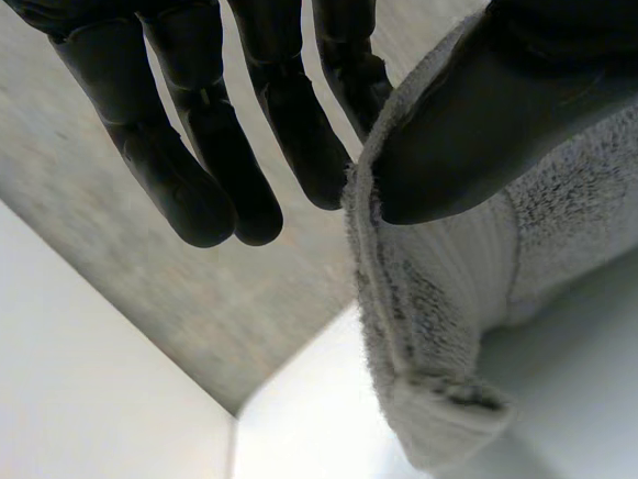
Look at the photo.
What's the distance to the point at (132, 271) from the camera position?
(a) 321 millimeters (b) 645 millimeters

(b) 645 millimeters

How far is it from the point at (111, 240) over to the point at (70, 280)?
(a) 78 millimeters (b) 44 millimeters

(a) 78 millimeters

Which one's nearer, the point at (22, 308) or the point at (111, 240)?
(a) the point at (22, 308) (b) the point at (111, 240)

(a) the point at (22, 308)

From the camera, how far is the point at (356, 321)?
(a) 272 millimeters (b) 181 millimeters (c) 410 millimeters (d) 618 millimeters

(d) 618 millimeters

Checking: how far is the point at (70, 280) from my camera right now?
(a) 602 millimeters (b) 927 millimeters

(a) 602 millimeters

what is distance of the point at (217, 442) to the camera
(a) 585 millimeters (b) 865 millimeters

(a) 585 millimeters

How far does the point at (192, 351) lie from the point of view of this shot?
(a) 671 millimeters (b) 387 millimeters (c) 1162 millimeters

(a) 671 millimeters

Work out how far the point at (22, 308) is from the point at (132, 271).
(a) 173 millimeters (b) 261 millimeters

(a) 173 millimeters

